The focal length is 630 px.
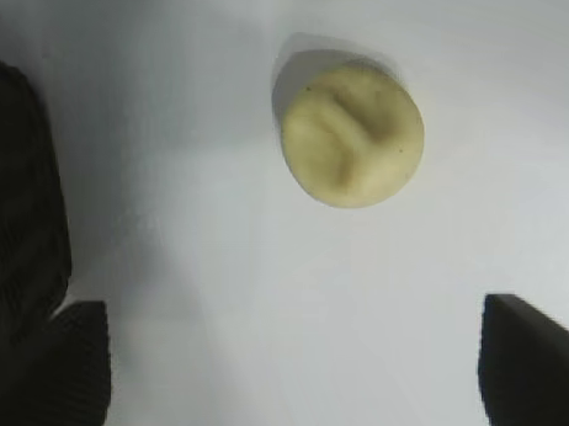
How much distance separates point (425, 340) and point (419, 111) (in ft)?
0.344

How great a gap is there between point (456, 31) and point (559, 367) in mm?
183

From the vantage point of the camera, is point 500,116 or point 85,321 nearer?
point 85,321

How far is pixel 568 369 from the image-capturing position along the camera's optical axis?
0.091m

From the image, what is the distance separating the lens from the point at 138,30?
273mm

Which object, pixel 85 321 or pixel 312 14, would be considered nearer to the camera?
pixel 85 321

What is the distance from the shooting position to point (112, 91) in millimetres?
283

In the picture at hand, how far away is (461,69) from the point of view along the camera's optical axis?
0.251 meters

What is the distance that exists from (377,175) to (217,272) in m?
0.102

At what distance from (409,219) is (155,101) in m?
0.124

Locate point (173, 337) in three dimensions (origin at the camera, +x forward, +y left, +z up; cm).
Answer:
(31.6, 5.5, -6.2)

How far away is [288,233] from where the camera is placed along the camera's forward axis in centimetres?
28.8

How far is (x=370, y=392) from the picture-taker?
30.4cm

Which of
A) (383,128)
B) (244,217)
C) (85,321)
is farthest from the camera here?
(244,217)

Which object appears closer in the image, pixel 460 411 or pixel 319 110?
pixel 319 110

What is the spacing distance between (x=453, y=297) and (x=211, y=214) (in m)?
0.115

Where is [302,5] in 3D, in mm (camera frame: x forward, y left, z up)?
(256, -7, 85)

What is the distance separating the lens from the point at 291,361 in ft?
1.008

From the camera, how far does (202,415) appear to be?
0.327 meters

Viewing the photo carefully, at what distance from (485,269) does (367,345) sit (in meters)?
0.065

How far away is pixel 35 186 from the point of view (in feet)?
0.915

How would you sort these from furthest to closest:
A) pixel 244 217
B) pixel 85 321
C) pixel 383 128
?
pixel 244 217 → pixel 383 128 → pixel 85 321

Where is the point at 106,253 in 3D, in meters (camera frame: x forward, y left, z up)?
(0.309, 0.086, -0.019)
